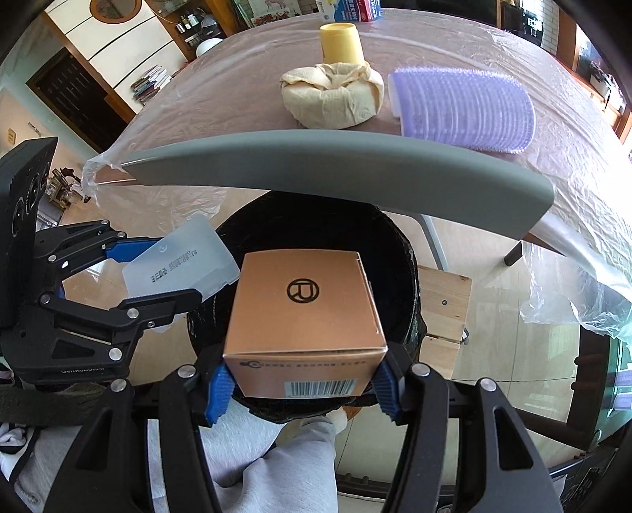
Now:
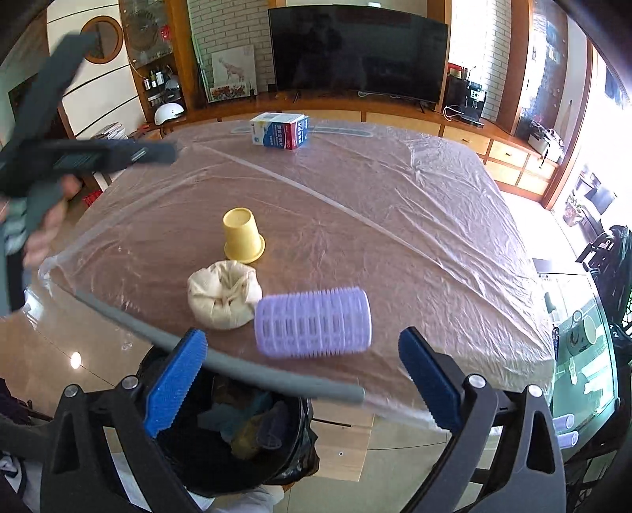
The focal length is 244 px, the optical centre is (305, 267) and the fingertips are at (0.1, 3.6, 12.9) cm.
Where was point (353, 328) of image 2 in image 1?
[518, 117]
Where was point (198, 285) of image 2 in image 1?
[295, 76]
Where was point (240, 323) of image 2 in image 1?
[361, 115]
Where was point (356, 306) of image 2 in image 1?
[518, 94]
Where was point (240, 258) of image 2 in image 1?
[345, 61]
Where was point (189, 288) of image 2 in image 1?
[285, 82]
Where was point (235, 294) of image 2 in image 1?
[351, 78]
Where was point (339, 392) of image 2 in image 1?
[532, 179]
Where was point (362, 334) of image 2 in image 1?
[527, 127]
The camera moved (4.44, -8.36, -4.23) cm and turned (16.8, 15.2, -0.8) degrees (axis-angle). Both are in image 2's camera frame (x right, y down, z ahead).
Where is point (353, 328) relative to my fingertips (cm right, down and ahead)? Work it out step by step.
In image 1: (518, 117)
Lens distortion: too large to triangulate
Depth by eye ~ 14.0 cm
Right of the camera ~ 2.9 cm
Down from the camera ~ 3.7 cm
From the fingertips = (right, down, depth) - fingertips = (2.9, 3.7, 14.0) - (0.1, 3.6, 12.9) = (2.8, 0.1, 1.1) cm
Would closing now pinch that exact spot? maybe
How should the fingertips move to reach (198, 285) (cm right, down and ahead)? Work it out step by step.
In image 1: (295, 76)
Lens distortion: too large to triangulate
Depth by eye ~ 16.6 cm
Right of the camera ~ -7.8 cm
Down from the camera ~ 1.3 cm
From the fingertips = (right, down, depth) - fingertips = (-7.8, 1.3, 16.6) - (0.1, 3.6, 12.9) = (-7.9, -2.3, 3.7) cm
Would closing now pinch that exact spot? no
